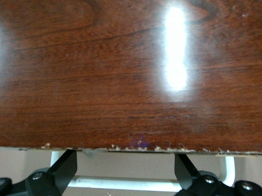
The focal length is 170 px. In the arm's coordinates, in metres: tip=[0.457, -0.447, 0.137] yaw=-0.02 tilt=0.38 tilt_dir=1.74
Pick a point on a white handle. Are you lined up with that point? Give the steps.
White handle: pixel (126, 183)
Going straight down, the gripper lands at: (136, 151)
Offset right in the picture ≈ 0.001 m
Offset up in the picture ≈ -0.022 m
Picture right, in the arm's axes = (cos(yaw), sin(yaw)) = (cos(-0.02), sin(-0.02)) = (1.000, -0.020)
Picture up, in the arm's axes = (-sin(yaw), cos(yaw)) = (0.020, 1.000)
Move = offset right × picture right + offset up × picture up = 0.001 × (1.000, -0.020) + (-0.022) × (0.020, 1.000) = (0.001, -0.022) m
Target = tip + move = (0.457, -0.447) + (0.001, -0.022) = (0.458, -0.469) m
Distance to move = √(0.001² + (-0.022)²) = 0.022 m
Lined up (within 0.02 m)? 0.022 ≥ 0.02, so no
